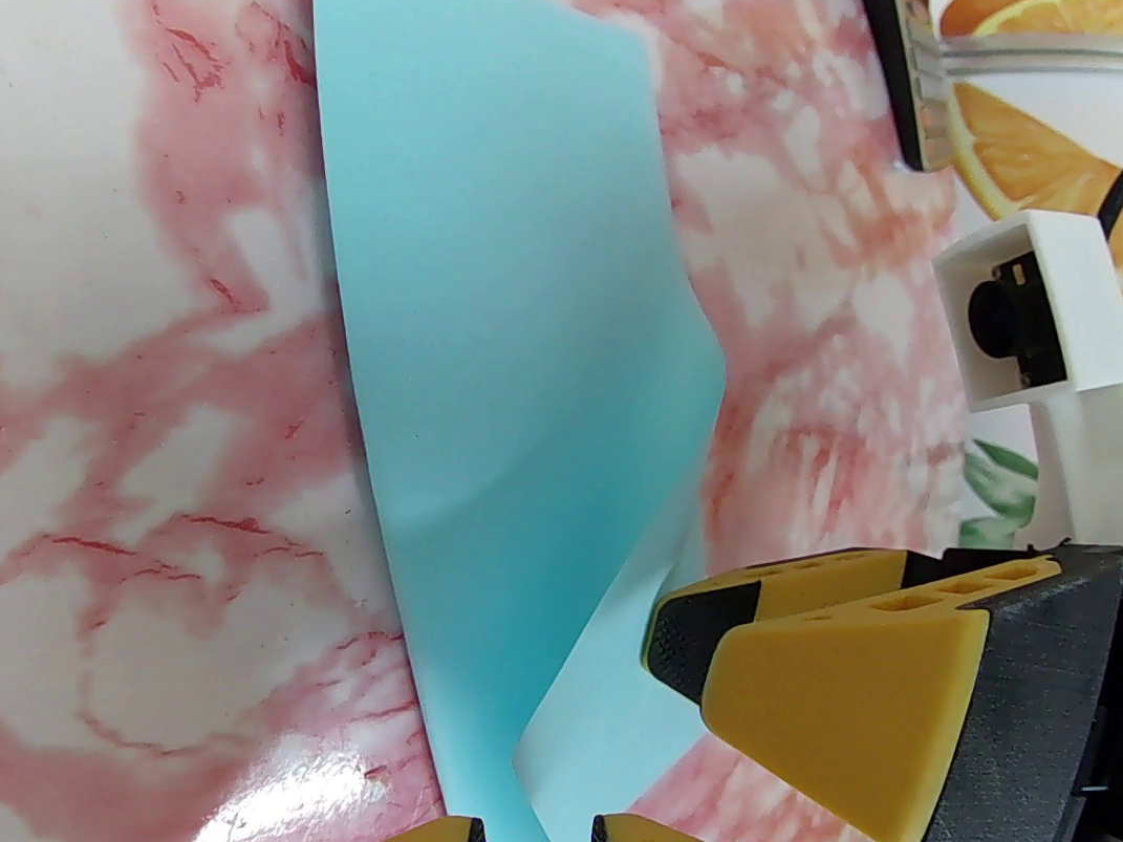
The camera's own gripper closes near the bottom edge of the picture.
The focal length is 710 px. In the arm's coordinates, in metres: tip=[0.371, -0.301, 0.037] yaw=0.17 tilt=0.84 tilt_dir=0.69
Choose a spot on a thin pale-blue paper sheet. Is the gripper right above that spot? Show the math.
Thin pale-blue paper sheet: at (537, 357)
Where the gripper would land: (366, 749)
Offset right in the picture ≈ 0.039 m
Offset up in the picture ≈ 0.067 m
Picture right, in the arm's axes = (cos(yaw), sin(yaw)) = (cos(0.17), sin(0.17)) = (0.986, 0.169)
Picture up, in the arm's axes = (-sin(yaw), cos(yaw)) = (-0.169, 0.986)
Move = offset right × picture right + offset up × picture up = 0.039 × (0.986, 0.169) + 0.067 × (-0.169, 0.986) = (0.027, 0.073) m
Goal = tip + move = (0.371, -0.301) + (0.027, 0.073) = (0.398, -0.228) m
Length of the move = √(0.027² + 0.073²) = 0.078 m
Lined up (within 0.02 m)? 0.078 ≥ 0.02, so no
